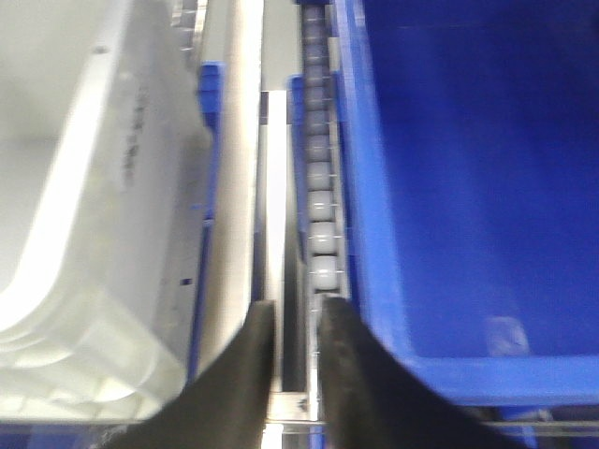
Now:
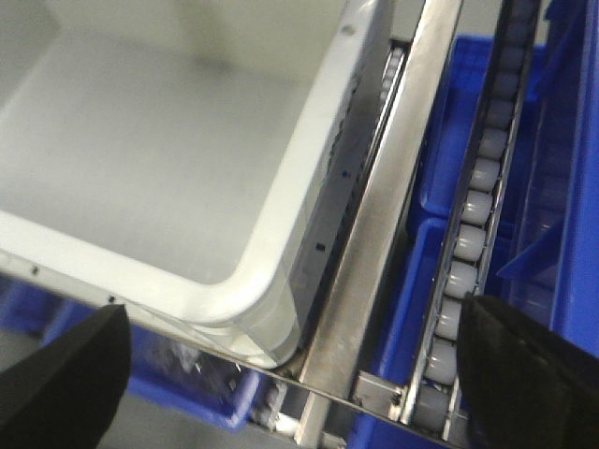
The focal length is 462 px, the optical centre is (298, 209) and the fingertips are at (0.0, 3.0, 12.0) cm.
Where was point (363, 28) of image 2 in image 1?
[114, 44]
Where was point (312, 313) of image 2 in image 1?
[192, 347]
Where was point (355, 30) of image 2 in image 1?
[108, 50]
